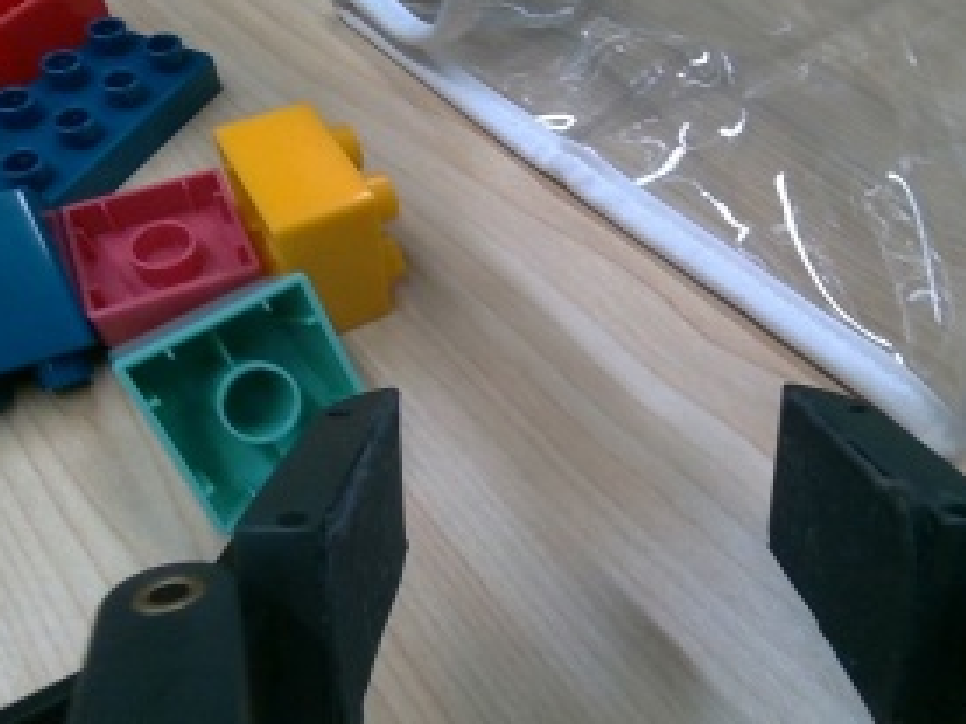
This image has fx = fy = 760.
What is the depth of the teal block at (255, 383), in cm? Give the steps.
True span ≈ 3.2 cm
Edge pixels: (165, 444), (334, 331)
Span in the image = √((334 - 165)² + (444 - 331)²) = 203 px
Distance = focal length · true span / span in the image = 760 · 3.2 / 203 = 12.0 cm
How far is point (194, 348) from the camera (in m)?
0.12
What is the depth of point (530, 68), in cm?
20.9
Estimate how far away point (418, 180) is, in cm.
18.3
